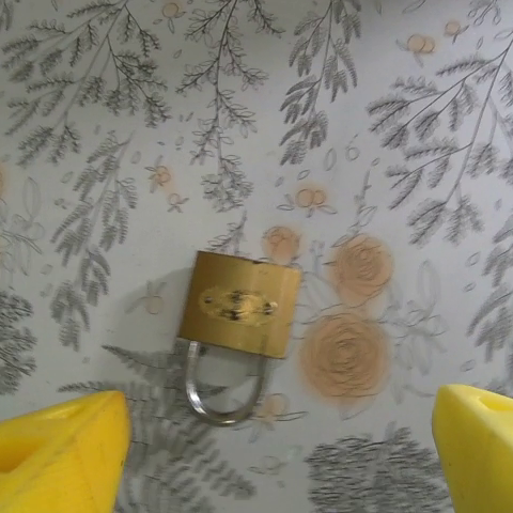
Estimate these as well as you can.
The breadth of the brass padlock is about 1.8 inches.
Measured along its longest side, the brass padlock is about 2.9 inches.
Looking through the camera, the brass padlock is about 6.9 inches away.
